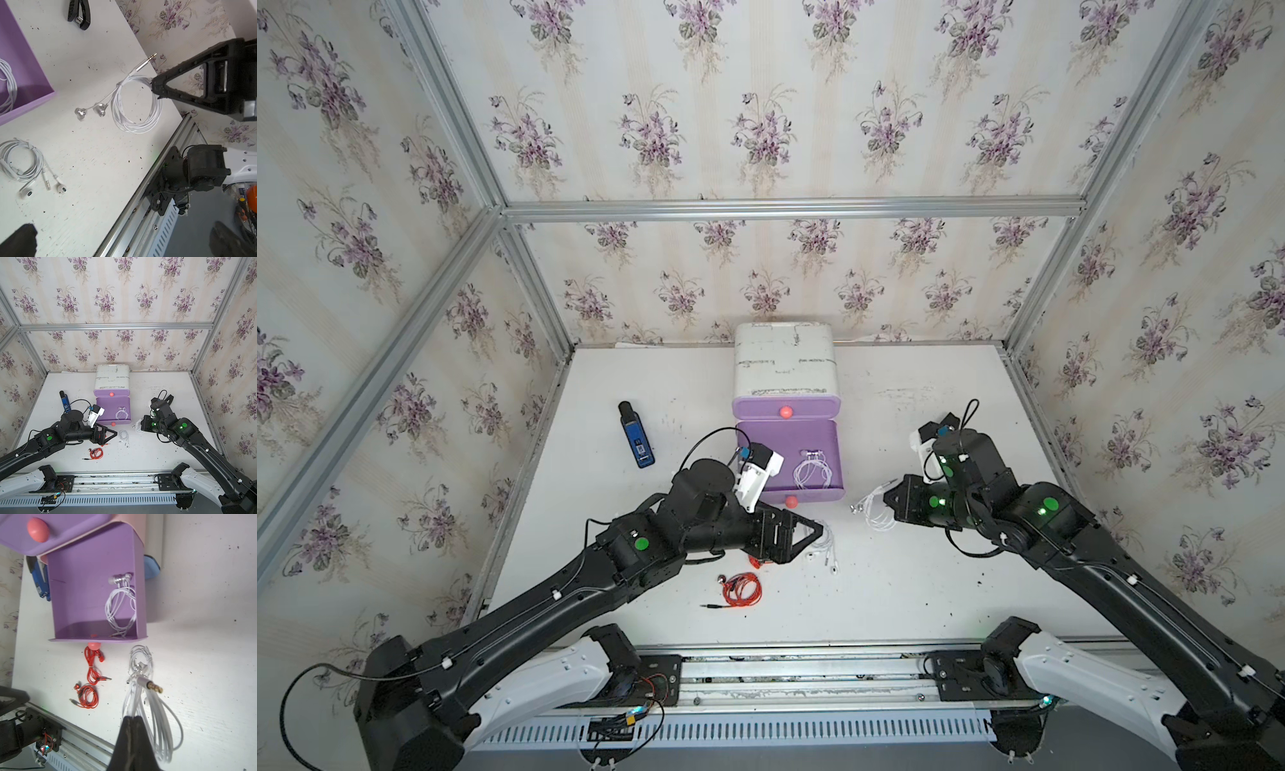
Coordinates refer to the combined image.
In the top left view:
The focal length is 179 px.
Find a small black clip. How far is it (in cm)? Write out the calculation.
Location: (79, 7)
Endpoints: (69, 5), (89, 8)
Size in the image = √((89 - 69)² + (8 - 5)²) = 20 px
True size ≈ 4.7 cm
Depth = focal length × true size / size in the image = 179 × 4.7 / 20 = 42.1 cm
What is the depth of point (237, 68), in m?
0.166
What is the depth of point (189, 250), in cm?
45.6
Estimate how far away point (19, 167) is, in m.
0.262
